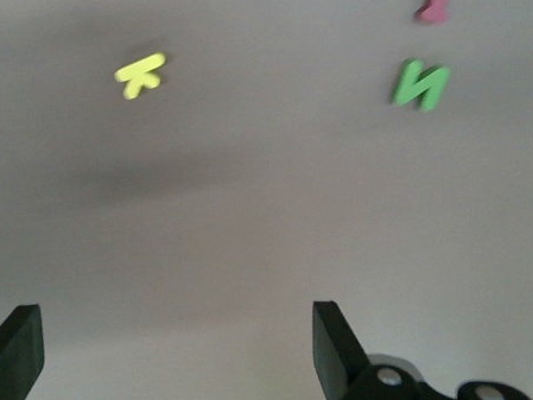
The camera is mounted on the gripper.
Operator: to reach the small green letter the gripper should move how much each direction in its frame
Robot: right by 6.4 in, then up by 3.2 in, then forward by 6.4 in
